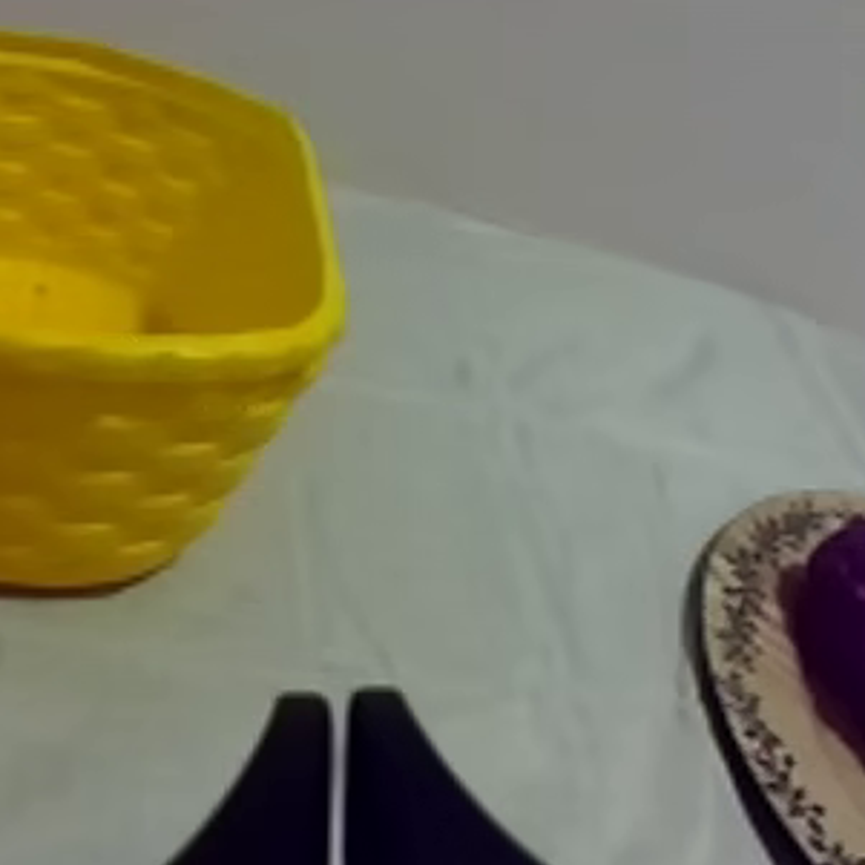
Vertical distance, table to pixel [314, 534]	0.00 metres
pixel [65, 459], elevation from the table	0.07 metres
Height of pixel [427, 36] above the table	0.11 metres
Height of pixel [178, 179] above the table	0.06 metres
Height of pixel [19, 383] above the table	0.10 metres
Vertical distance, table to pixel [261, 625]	0.00 metres
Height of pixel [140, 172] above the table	0.06 metres
